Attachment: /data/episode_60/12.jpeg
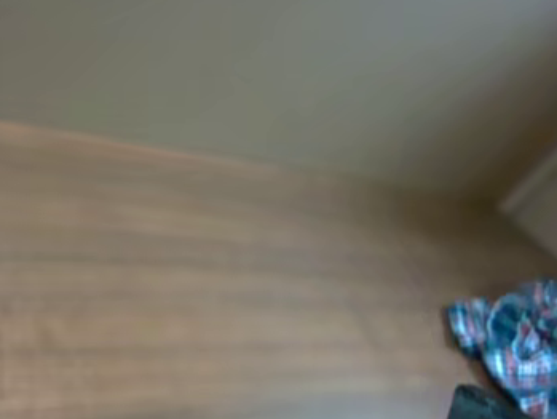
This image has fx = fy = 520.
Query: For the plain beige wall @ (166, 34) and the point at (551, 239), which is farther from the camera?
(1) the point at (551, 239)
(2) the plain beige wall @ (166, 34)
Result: (1) the point at (551, 239)
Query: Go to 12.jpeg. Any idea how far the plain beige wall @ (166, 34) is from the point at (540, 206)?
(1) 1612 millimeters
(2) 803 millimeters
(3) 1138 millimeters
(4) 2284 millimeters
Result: (2) 803 millimeters
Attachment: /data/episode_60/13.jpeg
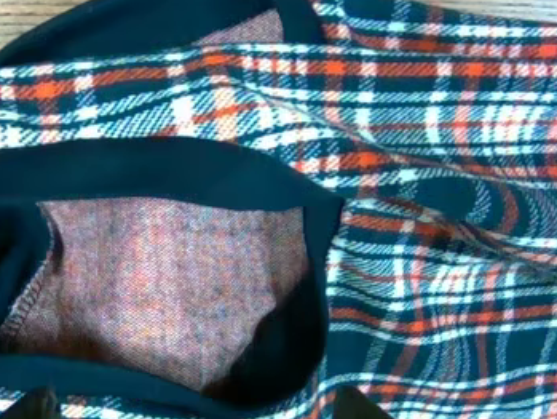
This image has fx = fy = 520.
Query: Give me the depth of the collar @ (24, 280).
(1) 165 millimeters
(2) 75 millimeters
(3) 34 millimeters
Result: (1) 165 millimeters
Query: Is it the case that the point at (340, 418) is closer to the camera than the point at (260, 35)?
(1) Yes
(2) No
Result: (1) Yes
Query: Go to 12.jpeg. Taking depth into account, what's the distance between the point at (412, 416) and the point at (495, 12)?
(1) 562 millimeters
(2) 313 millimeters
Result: (1) 562 millimeters
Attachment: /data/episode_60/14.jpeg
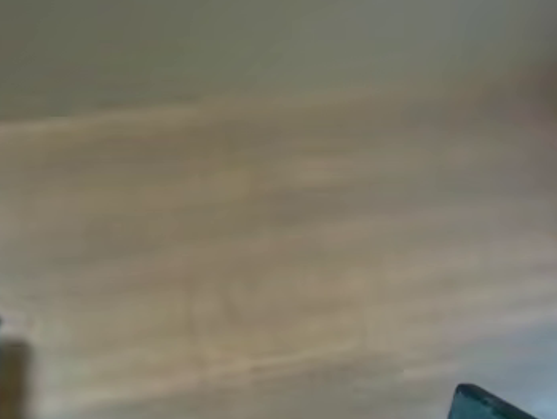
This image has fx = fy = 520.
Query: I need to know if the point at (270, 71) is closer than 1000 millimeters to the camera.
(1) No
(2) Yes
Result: (2) Yes
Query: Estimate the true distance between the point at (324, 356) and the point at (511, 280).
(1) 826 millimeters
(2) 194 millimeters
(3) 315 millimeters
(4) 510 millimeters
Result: (2) 194 millimeters
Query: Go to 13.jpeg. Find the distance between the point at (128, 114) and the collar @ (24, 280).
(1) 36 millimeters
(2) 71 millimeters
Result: (2) 71 millimeters
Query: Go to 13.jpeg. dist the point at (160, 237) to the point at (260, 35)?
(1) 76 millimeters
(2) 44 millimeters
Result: (1) 76 millimeters
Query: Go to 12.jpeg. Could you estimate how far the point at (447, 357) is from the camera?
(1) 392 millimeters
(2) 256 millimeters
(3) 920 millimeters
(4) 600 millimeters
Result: (4) 600 millimeters
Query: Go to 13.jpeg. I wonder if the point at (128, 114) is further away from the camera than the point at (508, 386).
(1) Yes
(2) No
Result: (2) No
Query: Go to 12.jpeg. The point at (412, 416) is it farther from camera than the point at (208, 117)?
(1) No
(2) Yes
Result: (1) No
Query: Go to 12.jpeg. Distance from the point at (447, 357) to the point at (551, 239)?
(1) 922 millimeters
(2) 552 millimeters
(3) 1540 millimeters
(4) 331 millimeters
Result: (2) 552 millimeters
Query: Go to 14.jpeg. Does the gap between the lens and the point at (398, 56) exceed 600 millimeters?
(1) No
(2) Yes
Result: (2) Yes
